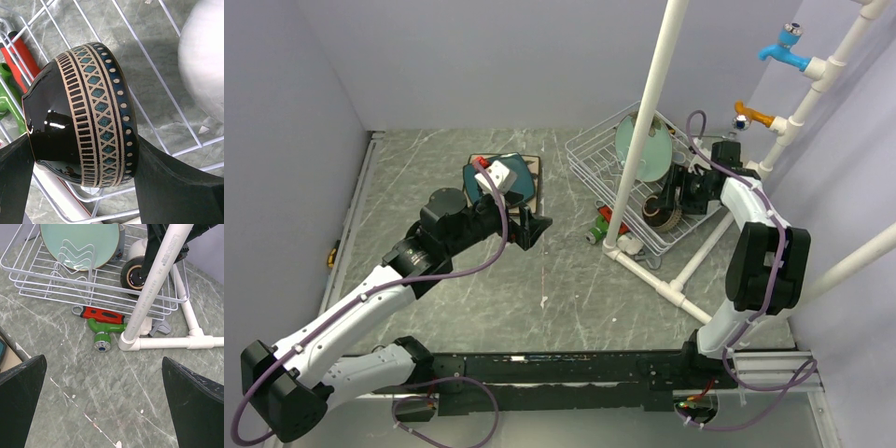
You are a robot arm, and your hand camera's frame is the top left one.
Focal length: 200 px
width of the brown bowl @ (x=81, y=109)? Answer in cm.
6.5 centimetres.
